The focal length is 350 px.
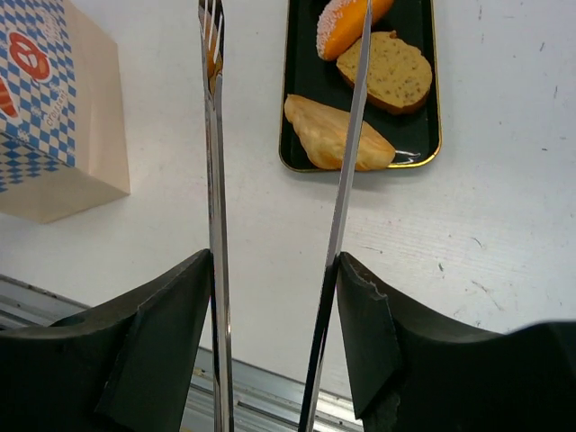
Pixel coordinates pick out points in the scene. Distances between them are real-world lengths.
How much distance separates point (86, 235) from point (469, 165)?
19.76 inches

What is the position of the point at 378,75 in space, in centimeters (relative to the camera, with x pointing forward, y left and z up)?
(40.7, -10.4, 16.9)

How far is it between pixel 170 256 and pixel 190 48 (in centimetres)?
31.6

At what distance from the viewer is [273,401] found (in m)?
0.378

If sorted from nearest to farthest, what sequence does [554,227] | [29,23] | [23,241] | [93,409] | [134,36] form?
[93,409] < [554,227] < [29,23] < [23,241] < [134,36]

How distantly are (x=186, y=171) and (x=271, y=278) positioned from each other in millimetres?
190

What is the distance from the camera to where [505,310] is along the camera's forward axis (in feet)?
1.116

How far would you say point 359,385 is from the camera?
0.104 m

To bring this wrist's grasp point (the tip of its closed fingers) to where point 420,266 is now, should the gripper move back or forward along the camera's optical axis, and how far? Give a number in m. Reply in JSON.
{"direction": "forward", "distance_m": 0.221}

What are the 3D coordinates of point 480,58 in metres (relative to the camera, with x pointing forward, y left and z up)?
(0.409, -0.225, 0.191)

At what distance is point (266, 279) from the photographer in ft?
1.347

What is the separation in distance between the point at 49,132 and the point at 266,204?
9.72 inches

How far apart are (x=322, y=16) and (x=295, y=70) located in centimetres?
7.5

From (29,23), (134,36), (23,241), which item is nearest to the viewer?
(29,23)

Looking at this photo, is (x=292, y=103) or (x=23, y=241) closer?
(x=292, y=103)

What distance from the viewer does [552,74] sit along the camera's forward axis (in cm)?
38.4

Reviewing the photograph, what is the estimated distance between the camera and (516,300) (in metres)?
0.340

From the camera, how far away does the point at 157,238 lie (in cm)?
46.3

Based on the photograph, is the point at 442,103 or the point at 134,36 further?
the point at 134,36

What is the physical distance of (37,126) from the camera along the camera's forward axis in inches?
13.97

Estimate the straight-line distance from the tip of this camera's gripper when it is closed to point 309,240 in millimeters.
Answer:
261

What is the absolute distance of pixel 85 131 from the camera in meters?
0.427

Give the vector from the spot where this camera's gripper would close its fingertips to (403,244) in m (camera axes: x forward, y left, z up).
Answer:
(0.231, -0.131, -0.008)

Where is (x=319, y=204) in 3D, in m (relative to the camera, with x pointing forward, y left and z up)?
(0.416, -0.036, 0.019)

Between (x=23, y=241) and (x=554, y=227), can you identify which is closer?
(x=554, y=227)

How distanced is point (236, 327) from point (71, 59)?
0.391 metres

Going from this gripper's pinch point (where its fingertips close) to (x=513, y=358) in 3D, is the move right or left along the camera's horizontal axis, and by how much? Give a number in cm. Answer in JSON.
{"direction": "right", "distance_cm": 3.2}
